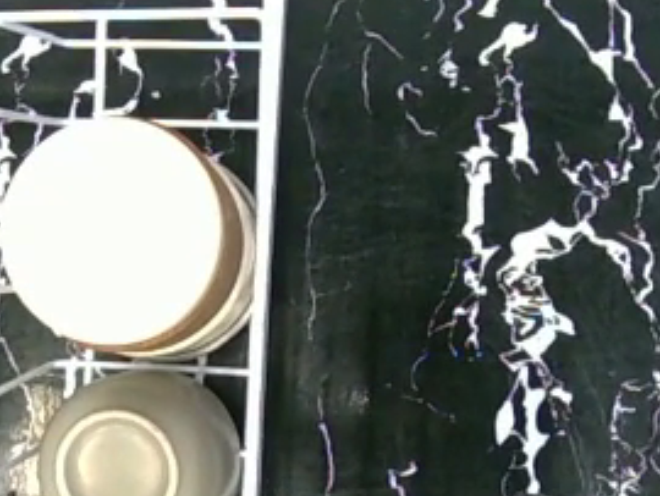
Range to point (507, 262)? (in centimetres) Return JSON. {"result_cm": 37}
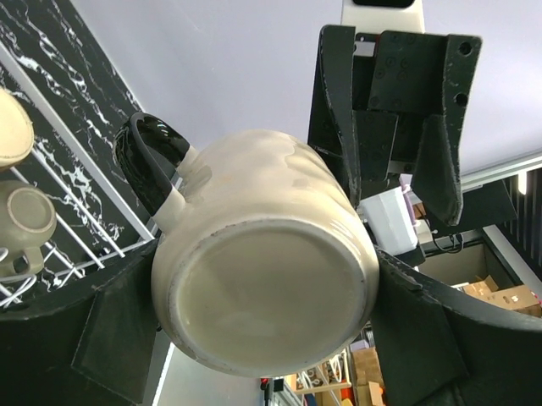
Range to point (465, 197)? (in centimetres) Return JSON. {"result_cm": 88}
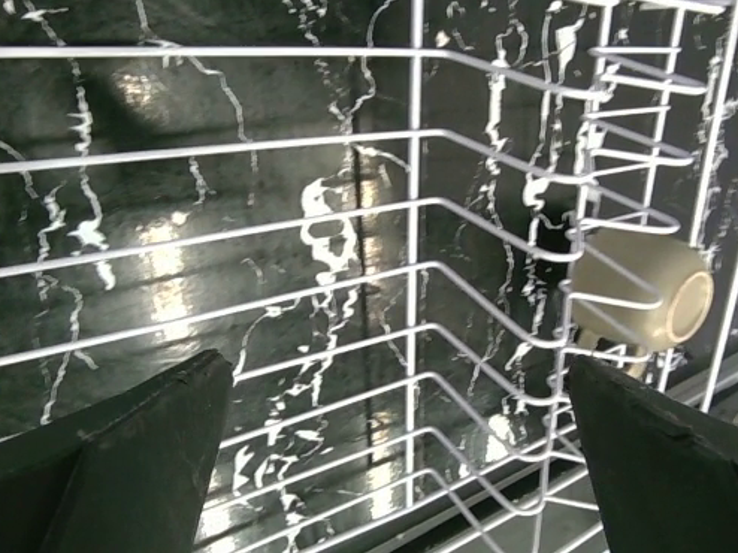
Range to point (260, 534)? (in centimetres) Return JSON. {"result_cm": 29}
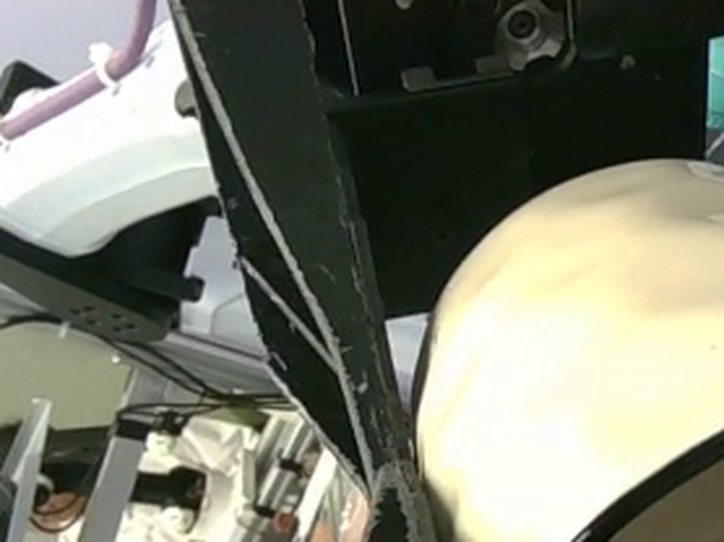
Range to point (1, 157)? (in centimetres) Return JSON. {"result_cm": 47}
